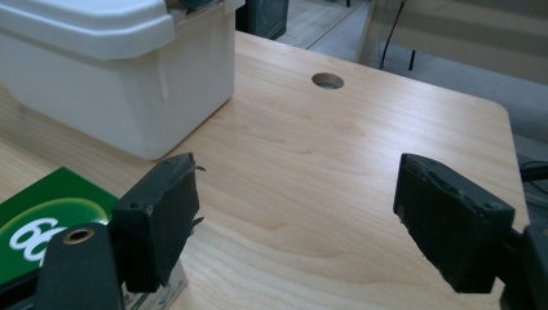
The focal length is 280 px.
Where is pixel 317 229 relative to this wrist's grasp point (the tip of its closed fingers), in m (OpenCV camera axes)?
(0.029, 0.055, 0.128)

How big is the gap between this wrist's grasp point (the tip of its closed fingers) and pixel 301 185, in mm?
164

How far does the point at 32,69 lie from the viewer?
0.838 ft

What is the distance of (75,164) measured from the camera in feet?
0.896

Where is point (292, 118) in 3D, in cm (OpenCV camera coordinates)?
(2.5, -4.7, 35.1)

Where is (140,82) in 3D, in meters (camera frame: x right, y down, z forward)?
(-0.103, -0.057, 0.217)

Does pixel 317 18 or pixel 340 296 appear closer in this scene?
pixel 340 296

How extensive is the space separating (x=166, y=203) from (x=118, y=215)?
1.2 centimetres

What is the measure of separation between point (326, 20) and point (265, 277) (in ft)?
8.596

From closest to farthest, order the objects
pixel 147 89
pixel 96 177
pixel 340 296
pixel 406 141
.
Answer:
pixel 340 296
pixel 147 89
pixel 96 177
pixel 406 141

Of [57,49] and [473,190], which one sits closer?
[473,190]

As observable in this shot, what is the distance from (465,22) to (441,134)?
1.187 metres

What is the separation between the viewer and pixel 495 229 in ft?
0.211

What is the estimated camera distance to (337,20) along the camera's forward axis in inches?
97.15

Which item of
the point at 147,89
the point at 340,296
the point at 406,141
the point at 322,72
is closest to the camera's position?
the point at 340,296

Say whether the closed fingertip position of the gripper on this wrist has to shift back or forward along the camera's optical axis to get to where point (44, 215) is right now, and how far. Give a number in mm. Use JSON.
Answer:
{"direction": "forward", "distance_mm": 35}

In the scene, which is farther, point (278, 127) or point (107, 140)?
point (278, 127)

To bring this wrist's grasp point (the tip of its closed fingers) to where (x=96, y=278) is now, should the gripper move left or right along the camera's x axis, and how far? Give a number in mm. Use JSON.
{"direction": "left", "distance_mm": 41}

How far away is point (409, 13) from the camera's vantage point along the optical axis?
1.278m

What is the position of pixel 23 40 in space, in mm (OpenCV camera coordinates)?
(-205, -95, 230)

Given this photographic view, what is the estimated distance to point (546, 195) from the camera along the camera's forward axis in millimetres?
1160

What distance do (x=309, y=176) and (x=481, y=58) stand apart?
1.390 meters

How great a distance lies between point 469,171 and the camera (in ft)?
1.003

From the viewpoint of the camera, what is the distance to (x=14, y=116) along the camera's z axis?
1.047ft

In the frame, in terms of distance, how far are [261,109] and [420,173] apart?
0.952ft

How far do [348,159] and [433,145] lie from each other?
0.115 metres

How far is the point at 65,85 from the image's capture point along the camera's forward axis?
9.80 inches
